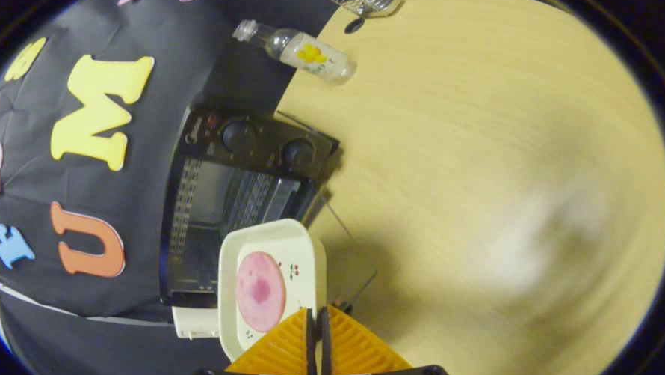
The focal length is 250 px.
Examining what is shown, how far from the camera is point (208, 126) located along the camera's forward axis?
194 mm

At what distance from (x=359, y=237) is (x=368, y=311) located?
3.64 inches

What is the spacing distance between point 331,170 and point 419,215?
0.15 meters

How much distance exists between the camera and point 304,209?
31.0 centimetres

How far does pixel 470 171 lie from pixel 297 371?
200 mm

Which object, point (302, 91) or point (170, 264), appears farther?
point (302, 91)

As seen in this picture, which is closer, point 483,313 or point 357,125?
point 483,313

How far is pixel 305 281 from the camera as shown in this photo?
15.0cm

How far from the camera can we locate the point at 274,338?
0.09m

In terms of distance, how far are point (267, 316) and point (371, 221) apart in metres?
0.15

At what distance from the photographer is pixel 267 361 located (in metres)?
0.07

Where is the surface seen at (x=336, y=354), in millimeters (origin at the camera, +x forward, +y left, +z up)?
(79, -4, -80)

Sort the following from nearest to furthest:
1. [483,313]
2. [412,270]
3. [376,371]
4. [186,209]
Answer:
[376,371] → [483,313] → [412,270] → [186,209]

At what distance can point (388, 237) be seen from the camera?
23.0 centimetres

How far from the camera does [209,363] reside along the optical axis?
1.678 ft

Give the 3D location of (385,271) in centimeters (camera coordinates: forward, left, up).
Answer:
(22.0, -5.5, -9.3)

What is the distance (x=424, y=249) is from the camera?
0.644 feet
